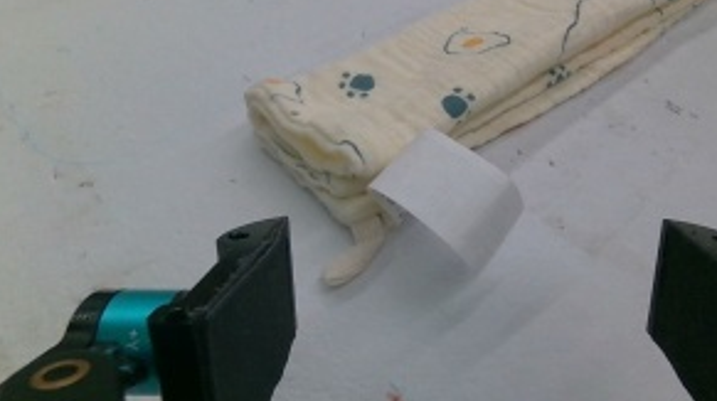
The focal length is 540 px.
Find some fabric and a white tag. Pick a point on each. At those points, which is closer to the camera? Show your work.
Fabric: at (474, 72), depth ≈ 21.6 cm
White tag: at (442, 185), depth ≈ 16.8 cm
Depths: 16.8 < 21.6
Closer to the camera: white tag
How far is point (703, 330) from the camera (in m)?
0.09
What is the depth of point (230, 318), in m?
0.07
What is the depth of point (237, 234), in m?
0.10
